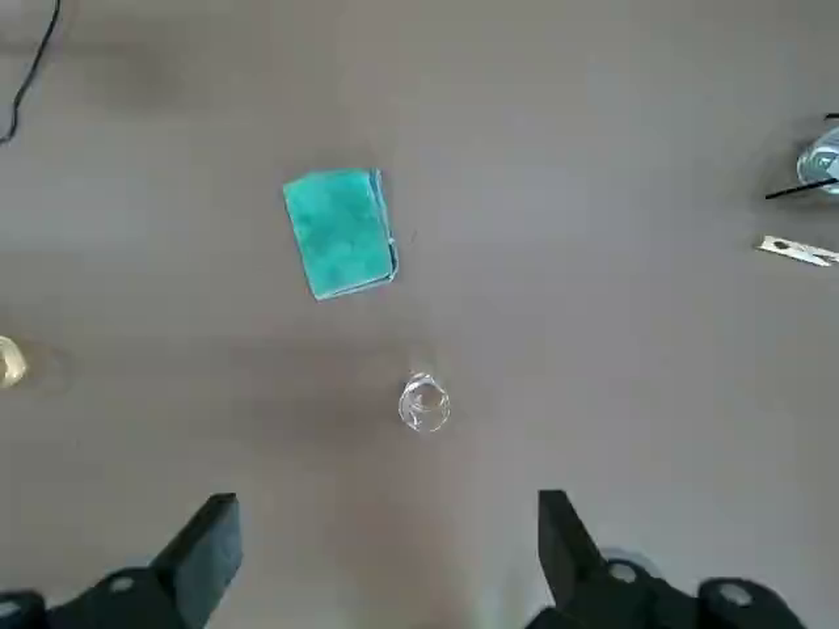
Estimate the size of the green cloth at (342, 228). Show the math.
Actual span ≈ 14.7 cm
Edges: (329, 171), (357, 290)
Apparent span = √((357 - 329)² + (290 - 171)²) = 122 px
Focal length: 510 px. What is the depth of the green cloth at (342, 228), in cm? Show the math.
Distance = focal length × actual span / apparent span = 510 × 14.7 / 122 = 61.5 cm
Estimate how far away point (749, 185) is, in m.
0.619
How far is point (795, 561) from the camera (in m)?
0.676
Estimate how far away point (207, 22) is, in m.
0.611
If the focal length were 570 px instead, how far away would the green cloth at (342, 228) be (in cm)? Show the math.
Distance = focal length × actual span / apparent span = 570 × 14.7 / 122 = 68.7 cm
